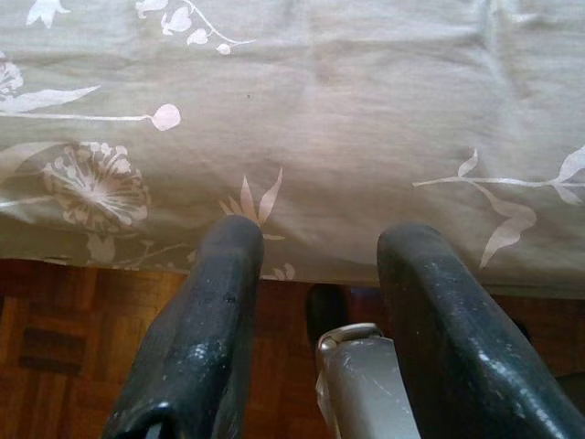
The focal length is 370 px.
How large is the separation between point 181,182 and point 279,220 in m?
0.075

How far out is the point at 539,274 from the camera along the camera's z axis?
25.8 centimetres

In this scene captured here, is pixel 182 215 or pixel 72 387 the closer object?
pixel 182 215

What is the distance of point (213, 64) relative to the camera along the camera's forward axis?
0.256 m

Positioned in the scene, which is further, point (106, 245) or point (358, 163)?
point (106, 245)

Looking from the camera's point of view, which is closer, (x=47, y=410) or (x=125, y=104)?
(x=125, y=104)

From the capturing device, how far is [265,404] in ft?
2.233

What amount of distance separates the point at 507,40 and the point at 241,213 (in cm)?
21.7

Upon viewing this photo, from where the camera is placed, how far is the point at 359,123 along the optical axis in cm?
24.5

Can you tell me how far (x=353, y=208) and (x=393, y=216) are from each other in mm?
28

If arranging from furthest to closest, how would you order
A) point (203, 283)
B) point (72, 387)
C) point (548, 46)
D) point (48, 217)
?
point (72, 387) → point (48, 217) → point (548, 46) → point (203, 283)

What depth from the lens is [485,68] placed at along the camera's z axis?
24.1 cm

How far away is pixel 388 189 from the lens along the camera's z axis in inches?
9.69

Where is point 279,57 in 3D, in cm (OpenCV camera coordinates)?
(-0.8, -11.4, 25.3)

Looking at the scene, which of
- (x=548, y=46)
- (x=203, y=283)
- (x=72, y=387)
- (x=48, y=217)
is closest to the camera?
(x=203, y=283)

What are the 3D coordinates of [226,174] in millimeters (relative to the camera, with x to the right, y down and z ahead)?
(-45, -33, 255)

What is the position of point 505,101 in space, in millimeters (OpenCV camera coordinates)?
(142, -79, 238)

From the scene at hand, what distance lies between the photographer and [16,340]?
718 mm

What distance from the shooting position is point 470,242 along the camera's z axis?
25.3 centimetres

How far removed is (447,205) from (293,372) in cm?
53.5

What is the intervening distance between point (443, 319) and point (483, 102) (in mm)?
225

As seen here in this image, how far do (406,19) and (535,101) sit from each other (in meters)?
0.102

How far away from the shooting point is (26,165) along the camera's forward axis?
271mm
